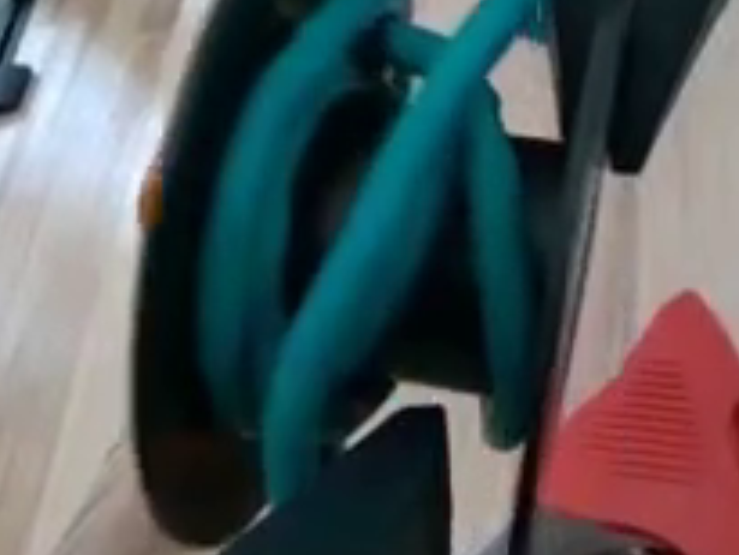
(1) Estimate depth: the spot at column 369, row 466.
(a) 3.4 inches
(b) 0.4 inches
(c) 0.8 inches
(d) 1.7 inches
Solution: (a)
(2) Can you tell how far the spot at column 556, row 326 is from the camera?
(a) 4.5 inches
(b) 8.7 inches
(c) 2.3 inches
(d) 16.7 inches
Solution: (a)
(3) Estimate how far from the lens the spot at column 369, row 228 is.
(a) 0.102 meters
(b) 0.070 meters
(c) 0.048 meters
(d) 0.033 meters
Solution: (a)
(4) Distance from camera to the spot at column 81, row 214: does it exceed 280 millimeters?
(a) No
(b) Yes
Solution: (b)
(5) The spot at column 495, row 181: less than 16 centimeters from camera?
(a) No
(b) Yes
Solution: (b)
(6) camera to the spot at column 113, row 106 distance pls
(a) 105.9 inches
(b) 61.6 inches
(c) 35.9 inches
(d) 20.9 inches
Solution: (d)
